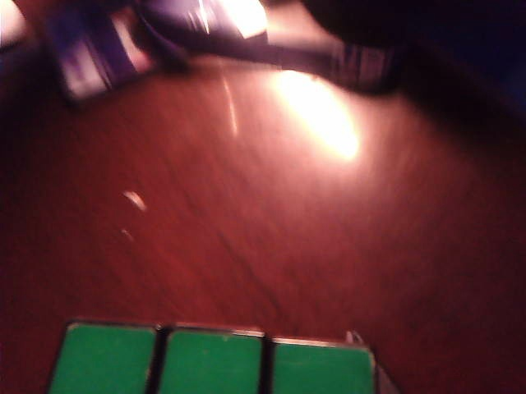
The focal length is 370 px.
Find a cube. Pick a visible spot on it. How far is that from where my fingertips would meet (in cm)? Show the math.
Where the fingertips would meet: at (232, 341), depth ≈ 9.6 cm
Cube: at (214, 361), depth ≈ 6.6 cm
Ahead = object depth − fingertip depth = 6.6 − 9.6 = -3.0 cm
Right of the fingertips ≈ 0.0 cm
Down from the fingertips ≈ -0.8 cm
Straight-line distance = √(ahead² + right² + down²) = √((-3.0)² + 0.0² + (-0.8)²) = 3.1 cm
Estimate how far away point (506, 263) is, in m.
0.132
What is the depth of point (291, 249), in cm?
14.1
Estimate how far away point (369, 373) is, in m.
0.068
